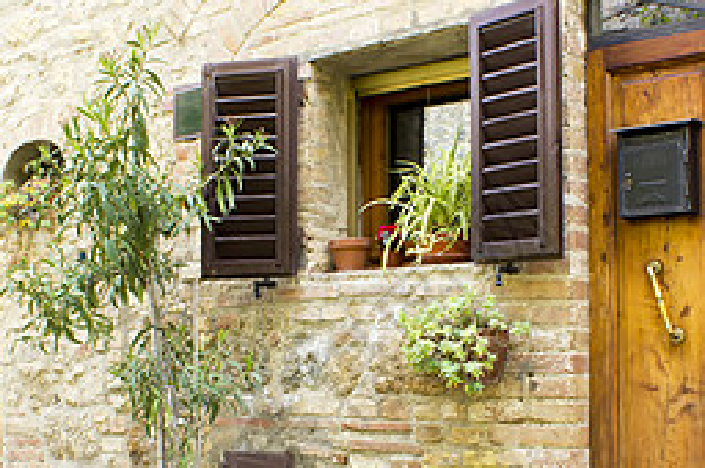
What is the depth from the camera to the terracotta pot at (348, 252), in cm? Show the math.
Opposite edges: (329, 251), (371, 251)
Actual size across the view ≈ 19.3 cm
Size in the image = 371 - 329 = 42 px
Focal length ≈ 1060 px
Depth = focal length * actual size / size in the image = 1060 * 19.3 / 42 = 487.1 cm
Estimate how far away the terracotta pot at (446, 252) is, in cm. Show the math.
Opposite edges: (421, 255), (470, 254)
Actual size across the view ≈ 21.0 cm
Size in the image = sqrt((470 - 421)^2 + (255 - 254)^2) = 49 px
Depth = focal length * actual size / size in the image = 1060 * 21.0 / 49 = 454.3 cm
